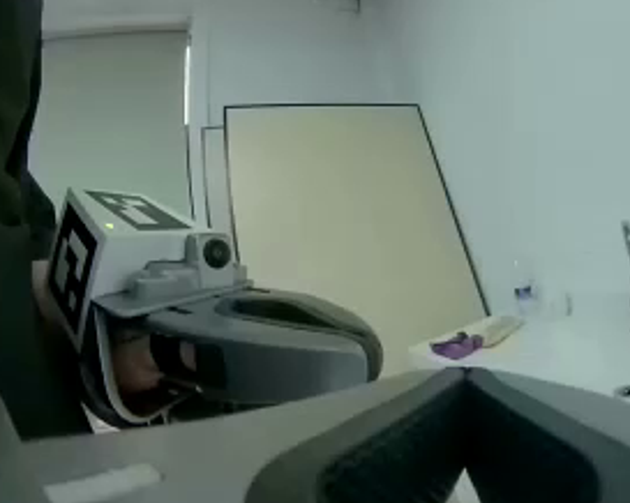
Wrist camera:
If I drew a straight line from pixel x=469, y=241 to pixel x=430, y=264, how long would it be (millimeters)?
Best guess: 207 millimeters.
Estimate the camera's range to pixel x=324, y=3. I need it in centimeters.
Approximately 202.9 centimeters.
